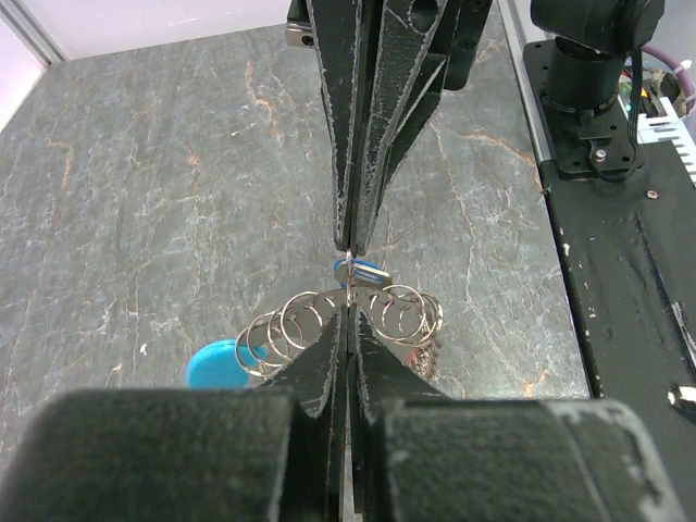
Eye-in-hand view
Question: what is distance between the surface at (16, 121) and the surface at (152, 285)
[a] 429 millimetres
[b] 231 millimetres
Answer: a

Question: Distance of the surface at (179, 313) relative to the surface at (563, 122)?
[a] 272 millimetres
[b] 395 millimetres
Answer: b

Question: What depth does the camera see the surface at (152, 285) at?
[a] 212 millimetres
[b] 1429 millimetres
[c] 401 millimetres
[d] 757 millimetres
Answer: c

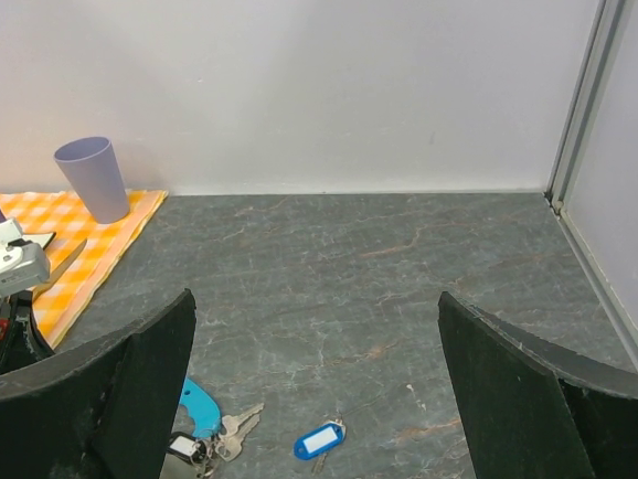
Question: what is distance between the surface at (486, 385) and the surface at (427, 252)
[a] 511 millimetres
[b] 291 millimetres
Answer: a

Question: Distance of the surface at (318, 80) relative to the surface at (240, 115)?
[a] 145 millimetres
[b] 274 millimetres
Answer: a

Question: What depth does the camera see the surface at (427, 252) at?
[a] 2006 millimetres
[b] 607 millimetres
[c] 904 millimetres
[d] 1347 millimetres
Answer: b

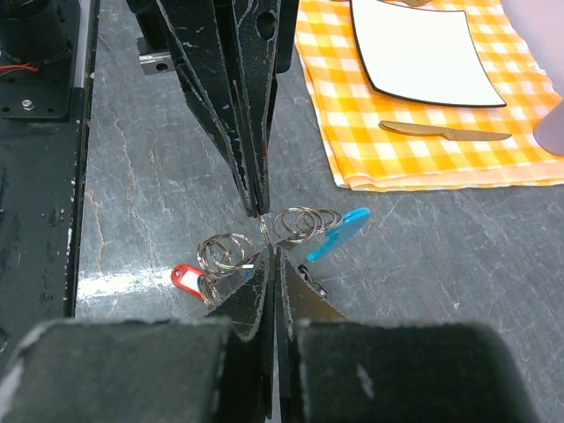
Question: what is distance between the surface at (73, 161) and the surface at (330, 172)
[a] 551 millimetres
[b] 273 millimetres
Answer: b

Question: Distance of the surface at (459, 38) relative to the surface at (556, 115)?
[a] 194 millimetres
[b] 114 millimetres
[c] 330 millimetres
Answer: a

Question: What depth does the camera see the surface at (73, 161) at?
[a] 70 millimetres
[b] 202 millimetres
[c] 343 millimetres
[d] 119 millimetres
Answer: c

